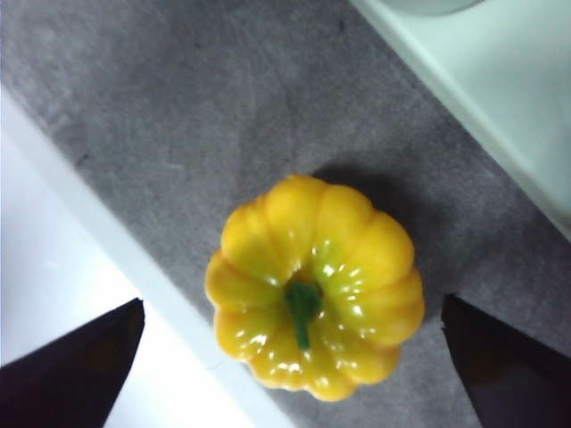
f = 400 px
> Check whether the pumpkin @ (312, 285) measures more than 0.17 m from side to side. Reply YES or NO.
NO.
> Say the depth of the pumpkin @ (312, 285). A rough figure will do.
Estimated at 13 cm.
